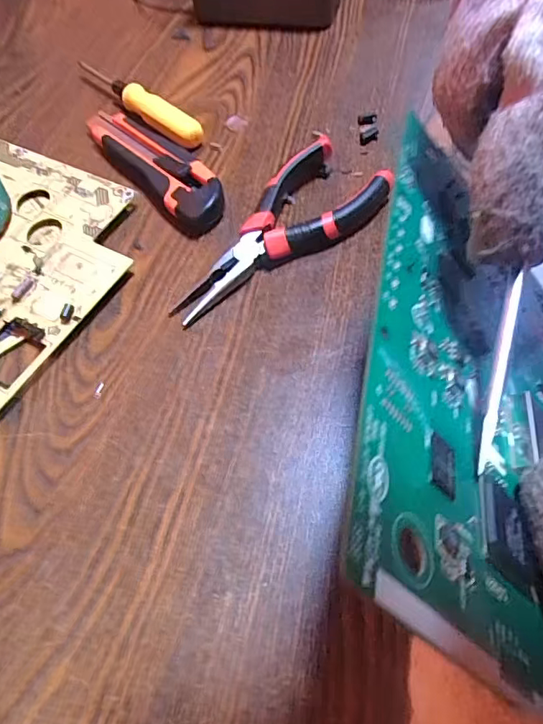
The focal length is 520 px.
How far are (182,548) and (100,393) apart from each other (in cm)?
9.6

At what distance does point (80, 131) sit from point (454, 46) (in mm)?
345

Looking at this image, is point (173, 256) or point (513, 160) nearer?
point (513, 160)

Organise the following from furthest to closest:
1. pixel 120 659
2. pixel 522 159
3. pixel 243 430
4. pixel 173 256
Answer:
pixel 173 256 > pixel 243 430 > pixel 120 659 > pixel 522 159

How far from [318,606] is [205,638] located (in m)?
0.049

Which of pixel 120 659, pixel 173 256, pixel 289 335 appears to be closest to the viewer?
pixel 120 659

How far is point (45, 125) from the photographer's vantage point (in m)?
0.420

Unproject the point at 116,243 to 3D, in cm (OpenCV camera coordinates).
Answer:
(-10.2, -7.9, 34.5)

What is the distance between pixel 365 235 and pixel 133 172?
16.9 cm

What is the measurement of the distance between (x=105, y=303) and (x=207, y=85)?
0.221 m

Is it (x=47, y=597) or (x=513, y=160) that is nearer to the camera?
(x=513, y=160)

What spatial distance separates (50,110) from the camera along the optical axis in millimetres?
430

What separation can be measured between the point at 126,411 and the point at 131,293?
0.082m

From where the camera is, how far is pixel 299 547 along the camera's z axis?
0.232 metres

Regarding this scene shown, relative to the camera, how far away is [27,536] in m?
0.246

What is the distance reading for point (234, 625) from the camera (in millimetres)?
219

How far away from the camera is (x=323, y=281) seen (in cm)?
31.2

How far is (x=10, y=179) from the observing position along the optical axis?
0.373 m

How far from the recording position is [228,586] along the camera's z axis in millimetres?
227

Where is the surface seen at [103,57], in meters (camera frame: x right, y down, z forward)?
(-0.153, -0.278, 0.475)

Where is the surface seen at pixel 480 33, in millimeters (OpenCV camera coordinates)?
(57, -90, 142)

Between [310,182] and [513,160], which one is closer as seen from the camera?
[513,160]

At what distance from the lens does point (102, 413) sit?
0.278 metres
